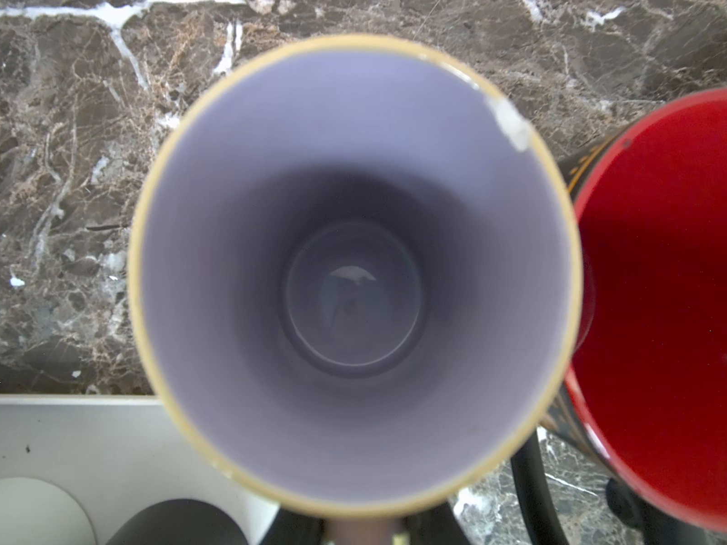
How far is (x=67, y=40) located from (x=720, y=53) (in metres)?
0.411

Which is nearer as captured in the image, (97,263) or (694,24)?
(97,263)

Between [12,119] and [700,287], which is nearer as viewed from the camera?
[700,287]

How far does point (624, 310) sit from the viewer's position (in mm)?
155

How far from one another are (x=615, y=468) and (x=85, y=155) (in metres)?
0.261

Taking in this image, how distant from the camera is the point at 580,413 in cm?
7.1

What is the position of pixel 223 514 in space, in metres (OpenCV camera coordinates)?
(-0.076, 0.123, 0.165)

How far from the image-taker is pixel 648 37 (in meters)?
0.199

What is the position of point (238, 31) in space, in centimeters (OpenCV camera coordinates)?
(-7.4, -13.4, 18.0)

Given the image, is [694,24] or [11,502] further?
[694,24]

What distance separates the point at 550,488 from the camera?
18.5 centimetres

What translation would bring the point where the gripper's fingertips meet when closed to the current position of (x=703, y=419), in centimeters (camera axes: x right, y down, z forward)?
(11.6, -0.3, 0.8)

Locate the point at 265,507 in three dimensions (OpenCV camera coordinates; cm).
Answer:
(-5.4, 12.1, 16.8)

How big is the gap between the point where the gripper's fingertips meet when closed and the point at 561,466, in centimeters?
16.4

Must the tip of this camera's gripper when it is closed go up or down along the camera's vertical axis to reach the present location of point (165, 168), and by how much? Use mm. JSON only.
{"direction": "up", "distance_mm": 68}

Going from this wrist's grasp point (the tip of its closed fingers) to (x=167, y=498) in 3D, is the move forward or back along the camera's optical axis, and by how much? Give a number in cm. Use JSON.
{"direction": "forward", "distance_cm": 7.1}

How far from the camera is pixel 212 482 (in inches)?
6.58

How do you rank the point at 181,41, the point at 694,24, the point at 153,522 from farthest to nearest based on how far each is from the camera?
the point at 694,24 > the point at 181,41 > the point at 153,522

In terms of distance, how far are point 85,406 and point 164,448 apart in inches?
1.84

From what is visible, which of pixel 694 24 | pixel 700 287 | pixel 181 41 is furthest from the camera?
pixel 694 24

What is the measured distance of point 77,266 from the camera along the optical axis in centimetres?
16.9

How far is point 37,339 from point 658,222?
310 millimetres

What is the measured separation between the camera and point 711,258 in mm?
118

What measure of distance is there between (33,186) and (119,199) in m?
0.045

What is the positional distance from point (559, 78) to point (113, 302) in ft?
0.976

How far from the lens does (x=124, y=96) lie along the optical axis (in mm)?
174

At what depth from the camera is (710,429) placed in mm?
99
